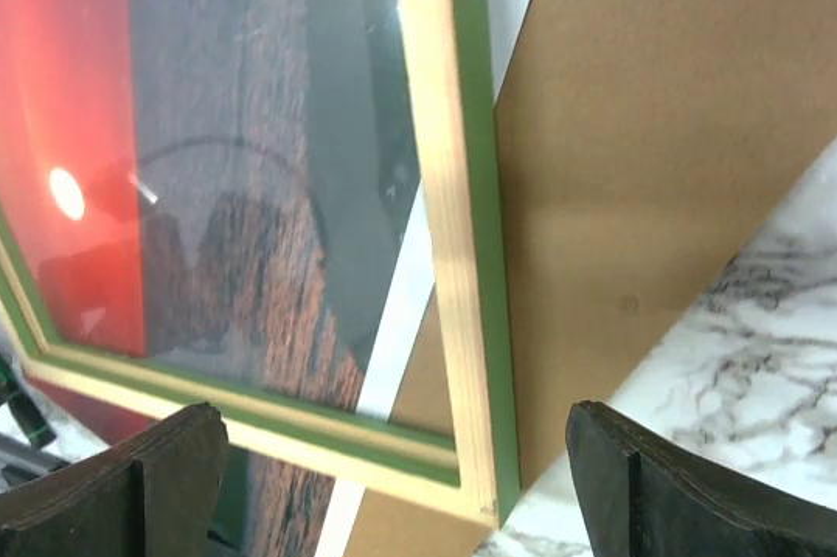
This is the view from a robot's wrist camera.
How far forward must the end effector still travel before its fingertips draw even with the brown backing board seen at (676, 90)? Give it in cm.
6.1 cm

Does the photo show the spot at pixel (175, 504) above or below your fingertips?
below

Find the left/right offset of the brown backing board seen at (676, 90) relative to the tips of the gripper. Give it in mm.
70 mm to the right

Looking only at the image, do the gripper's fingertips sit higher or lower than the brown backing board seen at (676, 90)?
lower

